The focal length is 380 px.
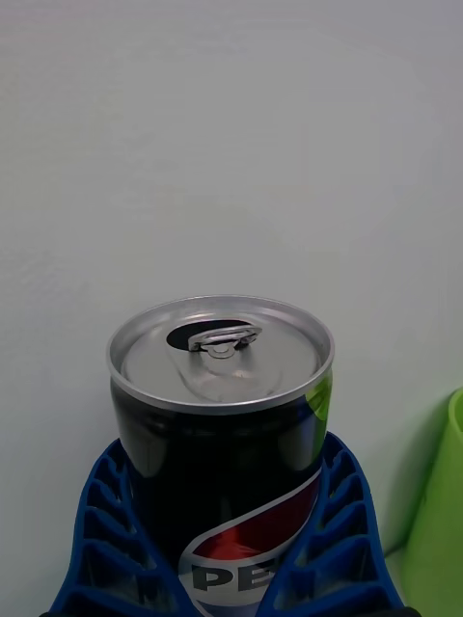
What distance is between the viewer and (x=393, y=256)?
0.241 m

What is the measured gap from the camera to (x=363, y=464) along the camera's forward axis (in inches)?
12.70

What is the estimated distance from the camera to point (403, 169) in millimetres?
218

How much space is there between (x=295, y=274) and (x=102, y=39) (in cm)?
13.8

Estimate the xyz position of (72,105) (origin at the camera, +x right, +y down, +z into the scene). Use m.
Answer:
(-0.059, -0.076, 0.140)

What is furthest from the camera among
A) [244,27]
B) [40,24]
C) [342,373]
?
[342,373]

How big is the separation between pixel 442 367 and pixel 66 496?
0.295 metres

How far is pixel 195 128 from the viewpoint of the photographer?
0.529 ft

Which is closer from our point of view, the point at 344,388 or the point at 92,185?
the point at 92,185

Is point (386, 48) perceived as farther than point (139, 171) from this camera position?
Yes

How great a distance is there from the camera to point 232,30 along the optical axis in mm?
153

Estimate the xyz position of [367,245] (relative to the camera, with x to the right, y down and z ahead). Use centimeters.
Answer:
(8.2, -3.9, 22.8)

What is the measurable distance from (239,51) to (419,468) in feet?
1.257

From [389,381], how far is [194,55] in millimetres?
251

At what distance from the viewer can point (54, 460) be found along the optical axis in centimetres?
19.4

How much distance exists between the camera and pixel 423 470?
37.5cm

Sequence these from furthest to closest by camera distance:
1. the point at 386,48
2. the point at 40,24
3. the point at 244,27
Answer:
the point at 386,48 → the point at 244,27 → the point at 40,24

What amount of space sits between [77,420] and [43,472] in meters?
0.034

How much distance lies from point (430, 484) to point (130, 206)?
354mm

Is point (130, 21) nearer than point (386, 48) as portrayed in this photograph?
Yes

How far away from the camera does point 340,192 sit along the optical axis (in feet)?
0.674

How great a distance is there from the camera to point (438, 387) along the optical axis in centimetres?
32.5

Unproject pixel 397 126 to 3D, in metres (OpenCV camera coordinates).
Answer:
(0.091, -0.100, 0.205)
